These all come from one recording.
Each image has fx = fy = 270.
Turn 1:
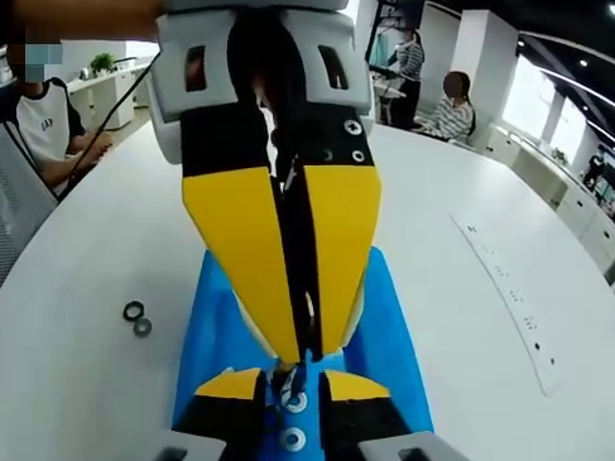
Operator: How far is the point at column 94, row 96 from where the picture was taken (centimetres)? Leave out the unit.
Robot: 215.9
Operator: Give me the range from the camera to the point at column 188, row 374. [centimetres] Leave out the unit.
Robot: 10.7
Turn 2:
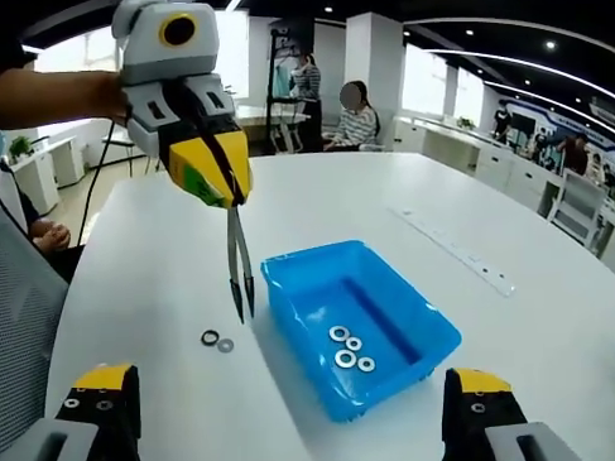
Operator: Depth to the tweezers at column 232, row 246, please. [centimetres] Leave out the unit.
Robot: 15.3
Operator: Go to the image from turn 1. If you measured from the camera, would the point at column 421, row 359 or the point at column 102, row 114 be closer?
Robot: point at column 421, row 359
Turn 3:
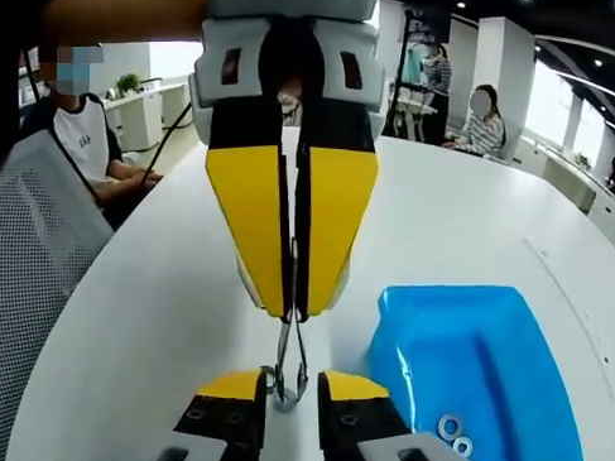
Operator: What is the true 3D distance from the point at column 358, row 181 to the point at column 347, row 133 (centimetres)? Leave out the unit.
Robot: 1.7
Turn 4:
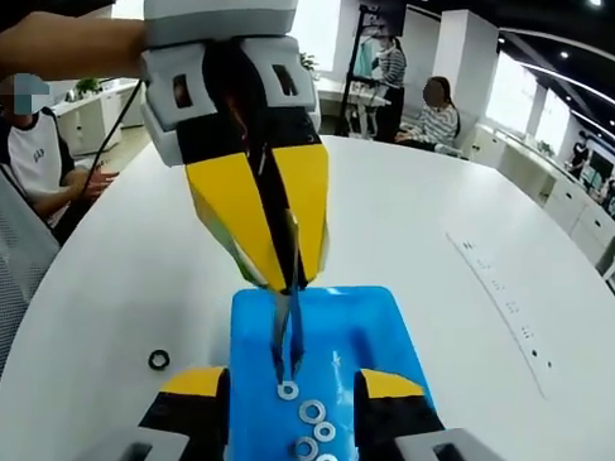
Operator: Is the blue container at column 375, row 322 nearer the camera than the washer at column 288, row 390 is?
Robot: No.
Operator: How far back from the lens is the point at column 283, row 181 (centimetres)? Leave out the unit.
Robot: 8.7
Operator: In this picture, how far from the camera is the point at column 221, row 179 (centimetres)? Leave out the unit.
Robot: 8.0
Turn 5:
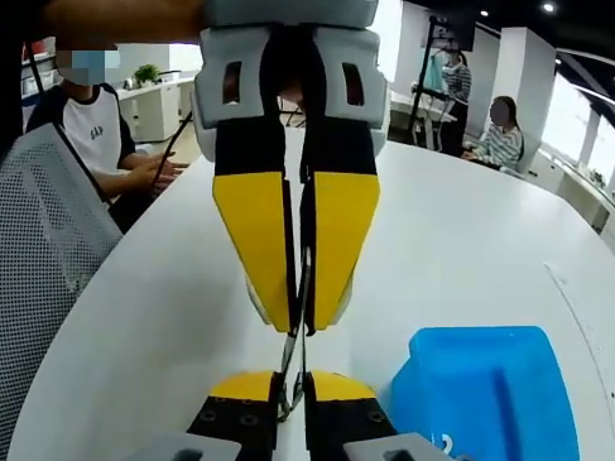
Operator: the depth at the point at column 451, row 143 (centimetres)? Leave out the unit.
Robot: 195.7
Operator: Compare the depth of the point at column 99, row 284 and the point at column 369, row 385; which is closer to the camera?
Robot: point at column 369, row 385
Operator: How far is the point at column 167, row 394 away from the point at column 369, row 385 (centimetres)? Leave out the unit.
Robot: 13.2
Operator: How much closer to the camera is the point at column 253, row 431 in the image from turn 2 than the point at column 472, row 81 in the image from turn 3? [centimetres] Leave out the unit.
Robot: 306.5
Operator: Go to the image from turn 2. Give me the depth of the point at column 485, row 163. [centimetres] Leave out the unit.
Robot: 211.3
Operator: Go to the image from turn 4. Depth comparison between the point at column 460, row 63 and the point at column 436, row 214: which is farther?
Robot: point at column 460, row 63
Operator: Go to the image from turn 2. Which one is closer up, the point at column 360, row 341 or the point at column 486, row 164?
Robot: point at column 360, row 341
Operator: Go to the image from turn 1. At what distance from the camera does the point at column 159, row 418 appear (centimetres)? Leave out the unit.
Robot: 11.4
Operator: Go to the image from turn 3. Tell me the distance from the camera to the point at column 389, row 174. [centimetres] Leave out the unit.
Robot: 44.5
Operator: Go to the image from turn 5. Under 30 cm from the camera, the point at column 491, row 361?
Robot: Yes.
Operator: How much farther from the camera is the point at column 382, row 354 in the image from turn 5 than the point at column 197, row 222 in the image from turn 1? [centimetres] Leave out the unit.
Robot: 11.6
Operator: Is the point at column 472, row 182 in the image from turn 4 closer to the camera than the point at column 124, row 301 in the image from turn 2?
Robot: No.
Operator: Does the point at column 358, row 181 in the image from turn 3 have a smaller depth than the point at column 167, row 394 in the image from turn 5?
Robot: Yes.
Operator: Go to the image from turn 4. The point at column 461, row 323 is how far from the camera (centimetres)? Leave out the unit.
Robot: 24.6
